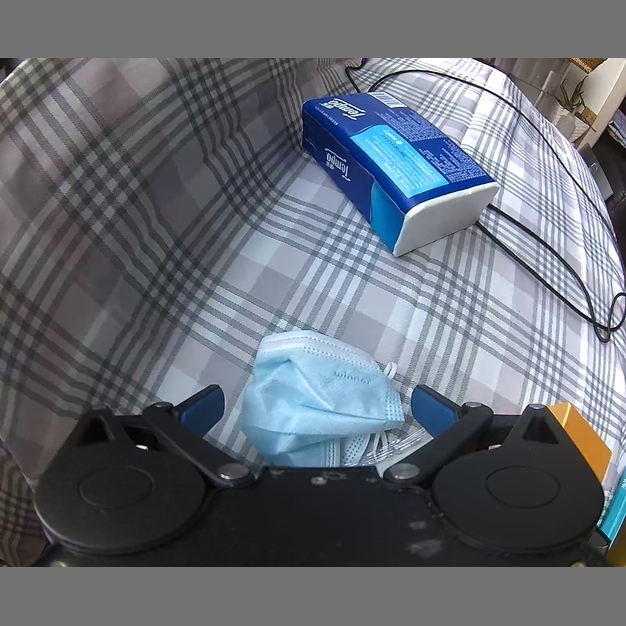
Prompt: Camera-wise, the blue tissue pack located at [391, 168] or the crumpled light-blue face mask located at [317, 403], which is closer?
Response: the crumpled light-blue face mask

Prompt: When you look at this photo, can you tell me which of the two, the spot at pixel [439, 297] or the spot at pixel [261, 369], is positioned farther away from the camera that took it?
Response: the spot at pixel [439, 297]

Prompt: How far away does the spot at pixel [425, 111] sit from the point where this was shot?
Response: approximately 0.308 meters

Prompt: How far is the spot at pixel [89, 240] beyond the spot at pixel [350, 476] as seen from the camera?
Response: approximately 0.058 meters

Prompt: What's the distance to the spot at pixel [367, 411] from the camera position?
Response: approximately 0.144 meters

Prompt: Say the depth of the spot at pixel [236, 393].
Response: approximately 0.180 meters

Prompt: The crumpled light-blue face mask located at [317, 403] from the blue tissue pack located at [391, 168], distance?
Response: approximately 0.157 meters

